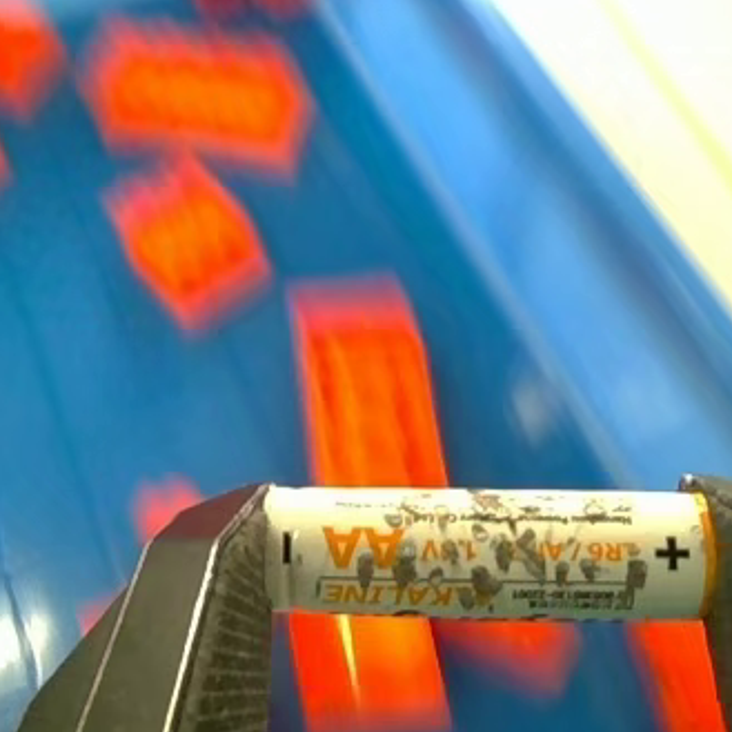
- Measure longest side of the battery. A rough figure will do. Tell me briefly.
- About 5 centimetres.
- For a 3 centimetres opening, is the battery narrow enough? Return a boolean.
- True
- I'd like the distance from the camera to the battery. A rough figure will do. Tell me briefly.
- I'd say 9 centimetres.
